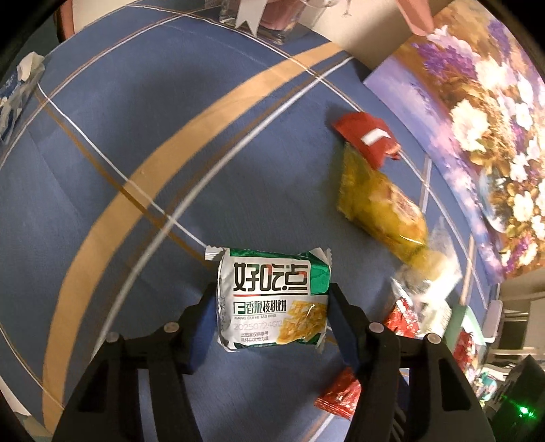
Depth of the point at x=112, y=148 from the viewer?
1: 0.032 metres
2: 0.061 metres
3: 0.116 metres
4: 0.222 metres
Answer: 3
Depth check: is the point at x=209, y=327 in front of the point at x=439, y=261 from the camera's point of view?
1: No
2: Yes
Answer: 2
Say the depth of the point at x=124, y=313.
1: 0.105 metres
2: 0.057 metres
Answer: 1
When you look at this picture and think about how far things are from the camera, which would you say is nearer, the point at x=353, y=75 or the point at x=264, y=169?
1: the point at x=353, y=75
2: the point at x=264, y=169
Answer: 2
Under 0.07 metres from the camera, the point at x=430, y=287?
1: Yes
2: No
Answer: 2
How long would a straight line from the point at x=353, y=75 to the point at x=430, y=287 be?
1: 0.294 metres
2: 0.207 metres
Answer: 1
